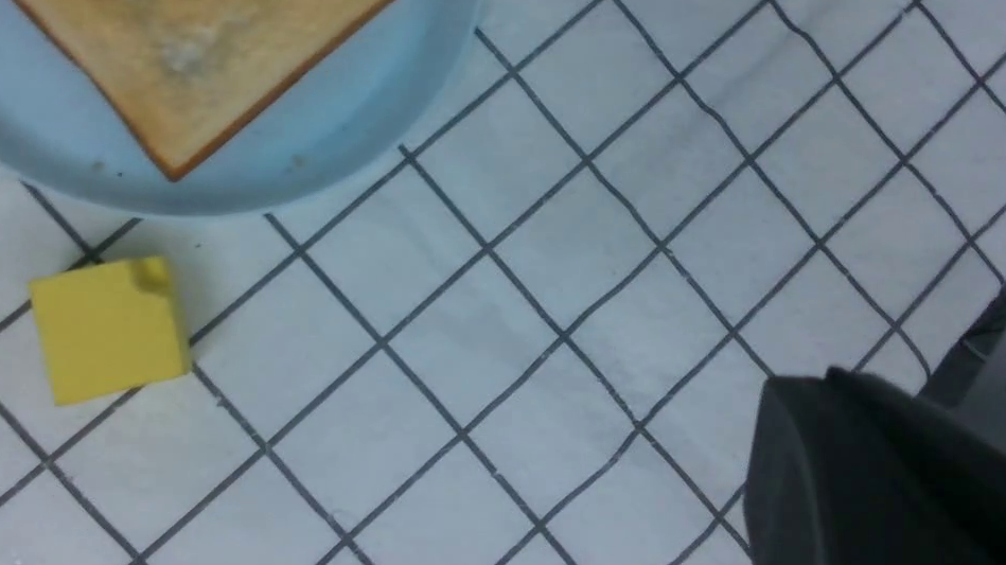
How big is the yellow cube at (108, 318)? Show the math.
Physical size ~ 3.5 cm
Opposite edges: (95, 264), (126, 389)
Apparent size = sqrt((126 - 95)**2 + (389 - 264)**2) = 129 px
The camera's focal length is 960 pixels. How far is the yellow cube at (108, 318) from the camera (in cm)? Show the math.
Depth = focal length * physical size / apparent size = 960 * 3.5 / 129 = 26.0 cm
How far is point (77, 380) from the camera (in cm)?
26.0
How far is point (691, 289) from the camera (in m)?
0.336
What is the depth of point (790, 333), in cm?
34.2
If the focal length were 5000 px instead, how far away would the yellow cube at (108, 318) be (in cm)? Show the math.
Depth = focal length * physical size / apparent size = 5000 * 3.5 / 129 = 135.7 cm
